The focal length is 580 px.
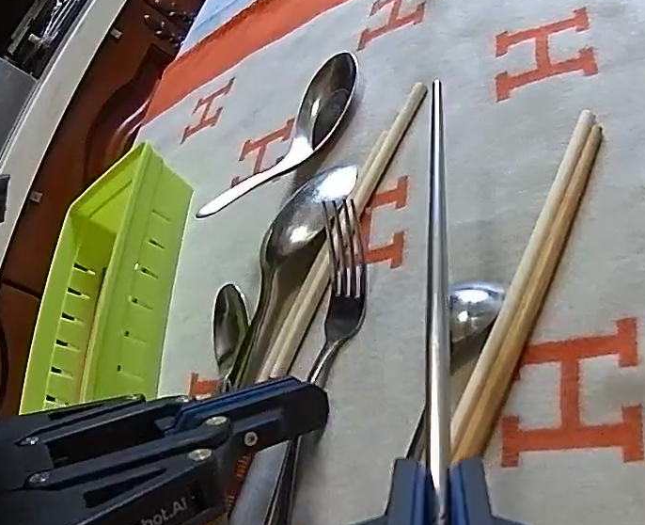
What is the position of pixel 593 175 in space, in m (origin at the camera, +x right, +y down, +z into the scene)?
(0.093, -0.032, 0.183)

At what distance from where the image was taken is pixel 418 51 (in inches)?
11.08

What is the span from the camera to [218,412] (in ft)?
0.64

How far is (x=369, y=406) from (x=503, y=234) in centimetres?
8.0

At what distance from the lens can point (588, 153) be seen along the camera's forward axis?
0.607 feet

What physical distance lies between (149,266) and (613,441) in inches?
10.75

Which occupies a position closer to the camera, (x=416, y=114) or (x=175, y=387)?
(x=416, y=114)

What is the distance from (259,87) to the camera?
0.38m

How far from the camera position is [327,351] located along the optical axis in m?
0.23

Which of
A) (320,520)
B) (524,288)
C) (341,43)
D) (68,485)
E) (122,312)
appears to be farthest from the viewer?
(341,43)

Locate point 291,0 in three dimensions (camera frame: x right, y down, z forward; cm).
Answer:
(-3.2, -20.7, 42.4)

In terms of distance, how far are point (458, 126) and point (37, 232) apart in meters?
0.48

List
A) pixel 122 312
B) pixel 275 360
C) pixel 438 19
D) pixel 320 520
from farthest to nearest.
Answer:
pixel 122 312 → pixel 438 19 → pixel 275 360 → pixel 320 520

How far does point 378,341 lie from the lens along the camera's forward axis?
217 mm

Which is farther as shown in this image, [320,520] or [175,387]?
[175,387]

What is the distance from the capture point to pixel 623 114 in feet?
0.61

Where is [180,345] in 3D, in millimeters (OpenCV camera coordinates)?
(-81, 45, 315)

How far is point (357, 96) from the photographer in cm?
30.0

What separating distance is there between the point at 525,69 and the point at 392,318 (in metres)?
0.12

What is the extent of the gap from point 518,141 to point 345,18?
0.617ft

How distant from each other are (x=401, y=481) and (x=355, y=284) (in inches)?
5.37

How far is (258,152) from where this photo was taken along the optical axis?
1.127 ft

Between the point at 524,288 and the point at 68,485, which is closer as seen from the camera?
the point at 68,485
